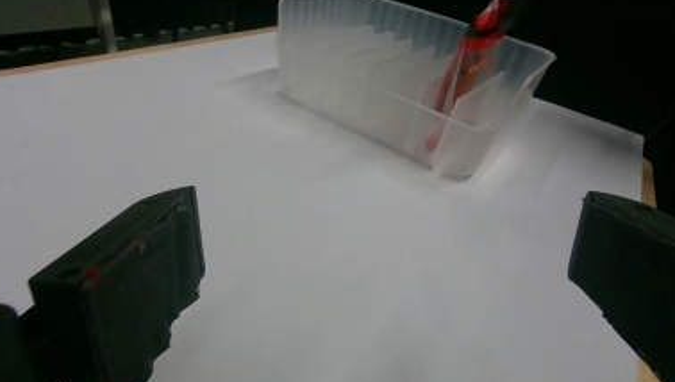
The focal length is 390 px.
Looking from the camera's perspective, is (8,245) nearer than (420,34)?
Yes

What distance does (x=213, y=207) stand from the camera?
248 mm

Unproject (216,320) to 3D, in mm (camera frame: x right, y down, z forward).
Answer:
(-57, 61, 185)

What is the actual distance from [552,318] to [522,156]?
0.662ft

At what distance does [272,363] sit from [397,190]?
6.43 inches

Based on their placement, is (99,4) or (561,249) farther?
(99,4)

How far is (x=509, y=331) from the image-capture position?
0.204 meters

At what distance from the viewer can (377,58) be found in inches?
13.40

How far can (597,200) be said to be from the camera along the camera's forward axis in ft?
0.266

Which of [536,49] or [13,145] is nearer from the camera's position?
[13,145]

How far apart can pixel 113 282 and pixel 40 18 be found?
73.19 inches

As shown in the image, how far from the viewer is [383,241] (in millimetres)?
246

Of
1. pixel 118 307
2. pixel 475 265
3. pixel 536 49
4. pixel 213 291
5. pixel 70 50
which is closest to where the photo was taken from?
pixel 118 307

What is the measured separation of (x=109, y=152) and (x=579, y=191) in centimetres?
38.1

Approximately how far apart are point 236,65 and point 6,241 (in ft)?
0.995

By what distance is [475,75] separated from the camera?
0.316m

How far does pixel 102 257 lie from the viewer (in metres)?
0.062

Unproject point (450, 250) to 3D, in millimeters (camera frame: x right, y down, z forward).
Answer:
(74, 39, 249)

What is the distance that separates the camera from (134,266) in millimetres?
67

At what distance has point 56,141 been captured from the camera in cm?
27.9

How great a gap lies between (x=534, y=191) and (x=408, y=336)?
19.9cm

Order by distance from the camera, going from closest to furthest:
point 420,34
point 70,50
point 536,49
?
point 536,49 < point 420,34 < point 70,50

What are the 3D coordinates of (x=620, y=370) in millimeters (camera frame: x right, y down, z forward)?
(147, 93, 194)
